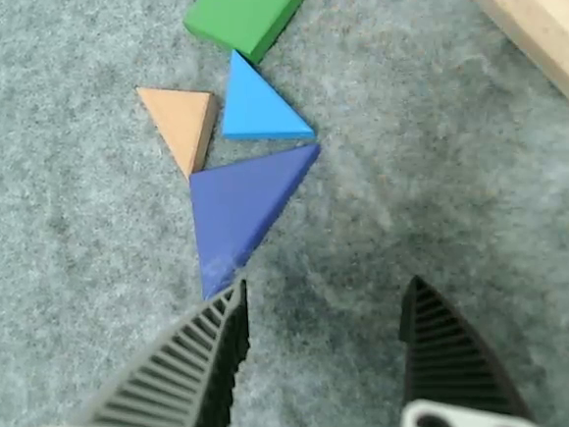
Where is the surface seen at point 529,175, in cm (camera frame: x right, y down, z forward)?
(6.9, -1.1, 12.7)

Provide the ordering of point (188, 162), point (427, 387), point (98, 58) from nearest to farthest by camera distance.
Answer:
point (427, 387) < point (188, 162) < point (98, 58)

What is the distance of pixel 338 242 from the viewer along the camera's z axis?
5.33 inches

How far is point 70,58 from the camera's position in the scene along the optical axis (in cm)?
18.1

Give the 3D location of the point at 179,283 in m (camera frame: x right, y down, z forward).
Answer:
(-0.034, 0.023, 0.145)

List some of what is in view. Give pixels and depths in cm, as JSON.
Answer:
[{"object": "green square", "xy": [243, 15], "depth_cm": 15.5}, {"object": "light blue triangle", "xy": [257, 106], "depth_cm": 14.5}, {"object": "dark blue triangle", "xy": [239, 204], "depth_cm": 13.6}, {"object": "tan triangle", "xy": [181, 124], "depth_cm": 15.0}]

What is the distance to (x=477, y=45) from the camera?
13.9cm

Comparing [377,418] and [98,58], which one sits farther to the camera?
[98,58]

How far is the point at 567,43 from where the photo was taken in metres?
0.12

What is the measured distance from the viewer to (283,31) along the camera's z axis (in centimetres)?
15.5

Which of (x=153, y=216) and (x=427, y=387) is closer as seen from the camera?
(x=427, y=387)

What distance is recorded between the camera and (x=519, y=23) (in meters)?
0.13

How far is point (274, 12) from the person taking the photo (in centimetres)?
15.2

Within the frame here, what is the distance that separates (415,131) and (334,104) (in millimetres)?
27

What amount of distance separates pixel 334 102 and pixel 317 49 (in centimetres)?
2.2

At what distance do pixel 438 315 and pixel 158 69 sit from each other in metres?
0.13

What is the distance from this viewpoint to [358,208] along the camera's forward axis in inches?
5.36
